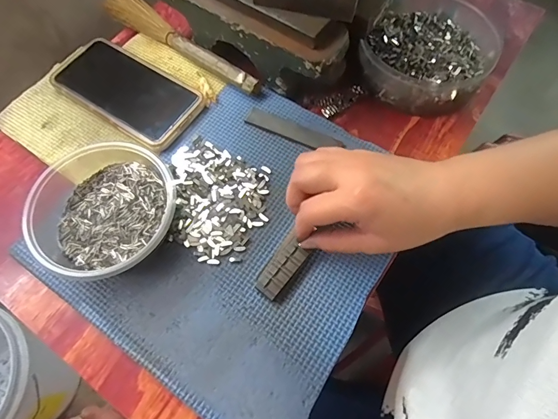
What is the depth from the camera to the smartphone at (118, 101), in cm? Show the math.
Opposite edges: (71, 54), (185, 128)
Real size parallel to the image plane ≈ 13.9 cm
Size in pixels = sqrt((185 - 71)^2 + (128 - 54)^2) = 136 px
Focal length ≈ 370 px
Depth = focal length * real size / size in pixels = 370 * 13.9 / 136 = 37.8 cm
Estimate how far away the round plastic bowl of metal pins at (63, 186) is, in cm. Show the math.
Opposite edges: (22, 211), (174, 211)
Real size parallel to the image plane ≈ 12.5 cm
Size in pixels = 174 - 22 = 152 px
Depth = focal length * real size / size in pixels = 370 * 12.5 / 152 = 30.4 cm
